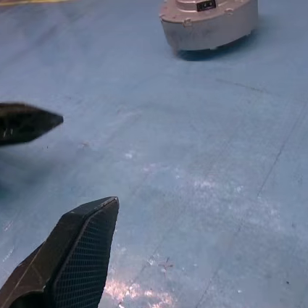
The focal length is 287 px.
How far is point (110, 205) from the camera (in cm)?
9.3
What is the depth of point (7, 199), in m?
0.205
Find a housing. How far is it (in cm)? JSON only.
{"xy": [209, 25], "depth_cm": 25.3}
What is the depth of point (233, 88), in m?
0.230
